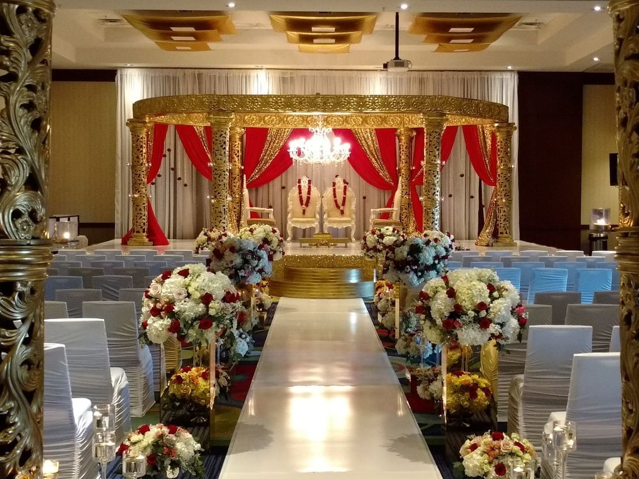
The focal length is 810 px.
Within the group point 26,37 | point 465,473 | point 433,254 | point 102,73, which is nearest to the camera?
point 26,37

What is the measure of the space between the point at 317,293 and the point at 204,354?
6.16 meters

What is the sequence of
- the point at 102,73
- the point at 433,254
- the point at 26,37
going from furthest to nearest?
the point at 102,73
the point at 433,254
the point at 26,37

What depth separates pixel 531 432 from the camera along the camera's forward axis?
4843 millimetres

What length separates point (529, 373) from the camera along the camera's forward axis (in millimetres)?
4846

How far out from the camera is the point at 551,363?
484 cm

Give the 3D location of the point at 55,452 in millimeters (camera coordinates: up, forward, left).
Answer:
(-1078, 4128, 1334)

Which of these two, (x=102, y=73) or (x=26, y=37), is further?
(x=102, y=73)

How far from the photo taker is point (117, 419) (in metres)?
4.97

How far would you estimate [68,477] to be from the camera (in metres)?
4.17

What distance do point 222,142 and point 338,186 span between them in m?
4.55

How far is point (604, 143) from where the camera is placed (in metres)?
19.9

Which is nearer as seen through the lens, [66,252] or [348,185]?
[66,252]

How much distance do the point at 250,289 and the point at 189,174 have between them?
10886 millimetres

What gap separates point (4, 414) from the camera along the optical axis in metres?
2.19

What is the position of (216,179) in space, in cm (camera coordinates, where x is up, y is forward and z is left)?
(105, 1414, 179)

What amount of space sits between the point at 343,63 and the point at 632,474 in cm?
1698

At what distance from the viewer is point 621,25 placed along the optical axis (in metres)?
2.26

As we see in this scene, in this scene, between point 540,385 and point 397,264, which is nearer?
point 540,385

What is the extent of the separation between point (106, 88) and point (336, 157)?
6687 mm

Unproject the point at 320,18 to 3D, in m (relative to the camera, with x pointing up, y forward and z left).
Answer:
(3.99, 14.58, -0.02)

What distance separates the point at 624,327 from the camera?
89.9 inches

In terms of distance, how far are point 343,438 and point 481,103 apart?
1035 cm
